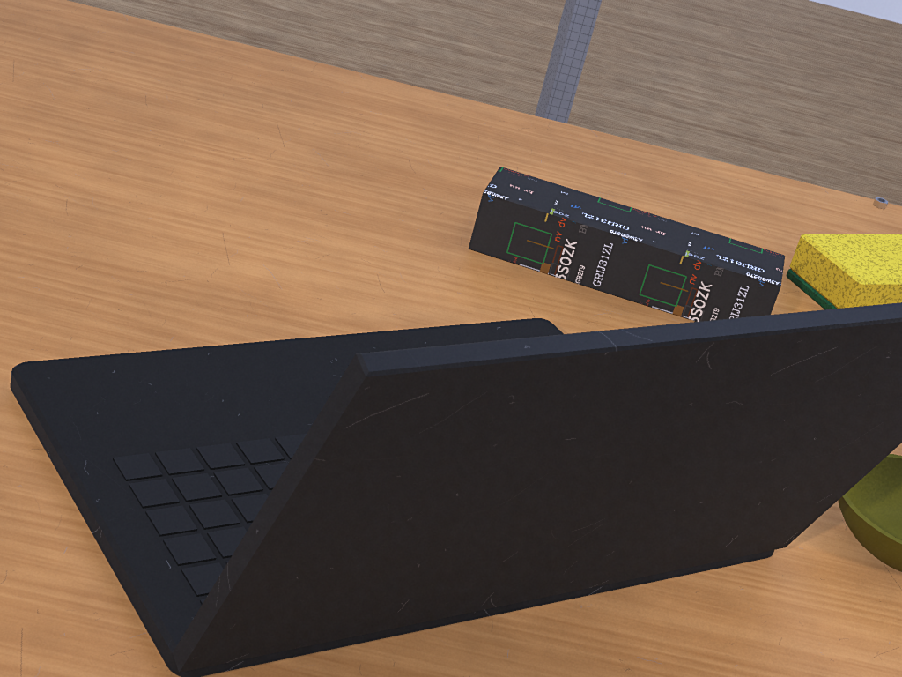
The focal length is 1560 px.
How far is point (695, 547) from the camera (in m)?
0.67
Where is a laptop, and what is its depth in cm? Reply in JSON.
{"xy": [454, 467], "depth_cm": 50.6}
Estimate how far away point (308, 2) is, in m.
4.02
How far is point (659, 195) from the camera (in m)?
1.10
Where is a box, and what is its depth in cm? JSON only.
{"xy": [624, 250], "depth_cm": 92.4}
